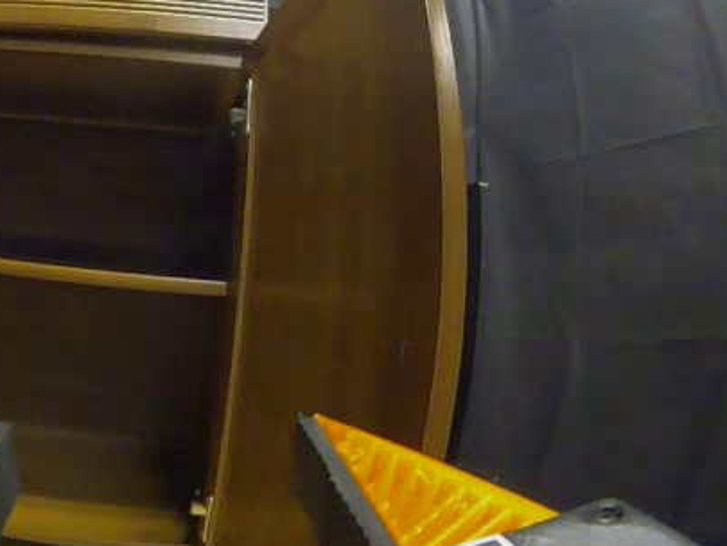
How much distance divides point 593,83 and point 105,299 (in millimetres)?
1026

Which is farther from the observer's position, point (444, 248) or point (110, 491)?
point (110, 491)

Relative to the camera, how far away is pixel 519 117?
1256 mm

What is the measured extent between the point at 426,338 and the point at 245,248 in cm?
29.1

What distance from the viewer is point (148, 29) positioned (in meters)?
0.441

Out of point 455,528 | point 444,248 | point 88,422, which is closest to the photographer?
point 455,528

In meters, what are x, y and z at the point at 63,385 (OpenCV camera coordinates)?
(-0.434, 0.211, 0.780)

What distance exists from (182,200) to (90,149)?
167 millimetres

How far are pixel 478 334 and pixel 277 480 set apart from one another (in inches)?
38.12

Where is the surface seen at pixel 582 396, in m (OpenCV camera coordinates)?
(0.429, 0.270, 1.025)

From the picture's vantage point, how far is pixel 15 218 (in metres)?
0.734

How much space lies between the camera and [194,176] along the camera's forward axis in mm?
839

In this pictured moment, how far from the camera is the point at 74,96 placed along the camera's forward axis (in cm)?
58.5

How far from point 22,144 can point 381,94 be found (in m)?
0.703

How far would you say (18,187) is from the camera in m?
0.735

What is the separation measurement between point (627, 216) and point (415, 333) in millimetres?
908

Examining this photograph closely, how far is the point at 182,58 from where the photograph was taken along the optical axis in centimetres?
46.6

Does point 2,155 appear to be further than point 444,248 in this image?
Yes

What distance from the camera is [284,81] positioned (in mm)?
415

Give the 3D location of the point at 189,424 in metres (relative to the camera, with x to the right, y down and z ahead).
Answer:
(-0.256, 0.281, 0.867)

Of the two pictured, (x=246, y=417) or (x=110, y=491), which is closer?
(x=246, y=417)

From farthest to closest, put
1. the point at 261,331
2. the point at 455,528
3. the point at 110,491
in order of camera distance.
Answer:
the point at 110,491
the point at 261,331
the point at 455,528

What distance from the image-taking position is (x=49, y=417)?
76.9 cm
